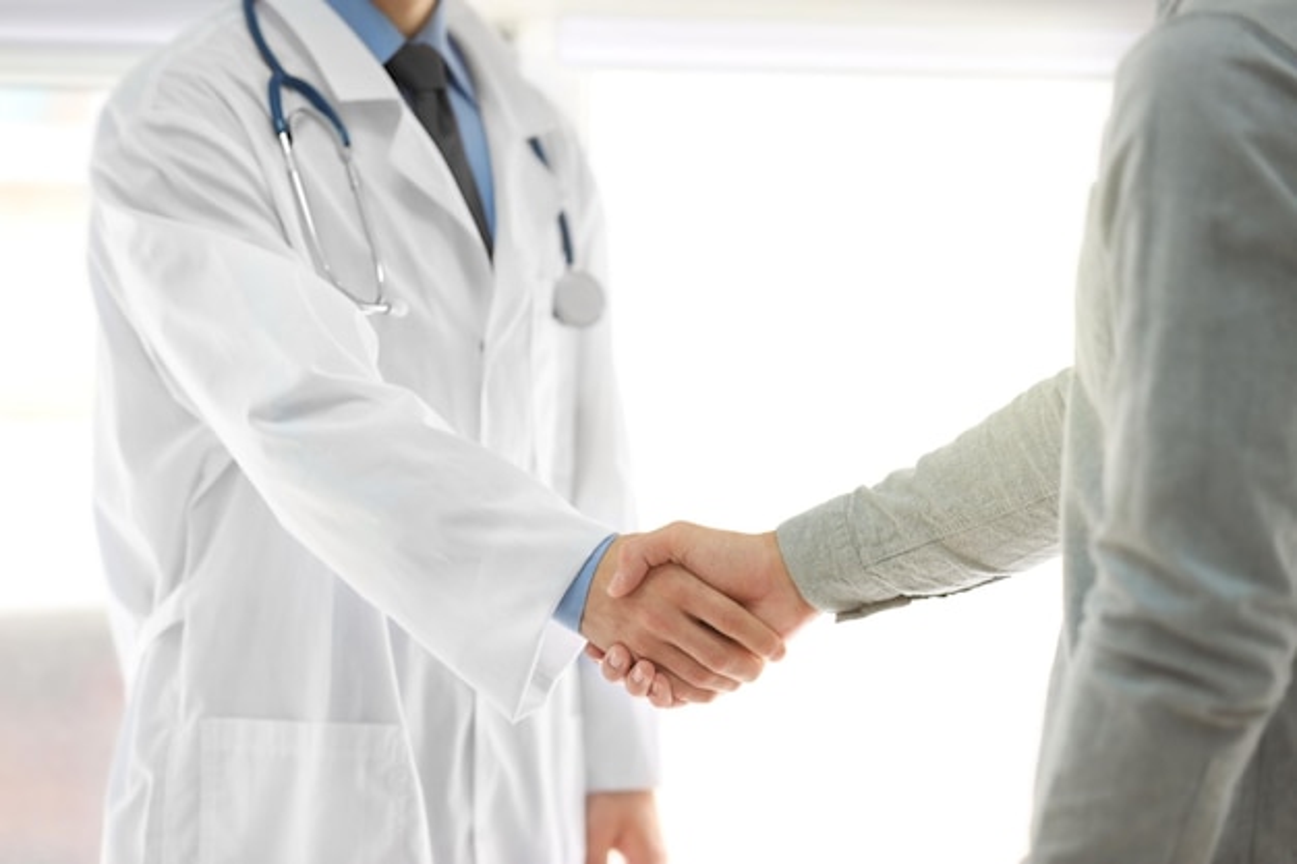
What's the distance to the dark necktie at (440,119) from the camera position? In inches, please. 84 in
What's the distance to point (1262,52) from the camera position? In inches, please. 51 in
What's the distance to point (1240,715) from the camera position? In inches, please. 51 in
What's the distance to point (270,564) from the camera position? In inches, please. 76 in
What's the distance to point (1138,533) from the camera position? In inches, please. 51 in
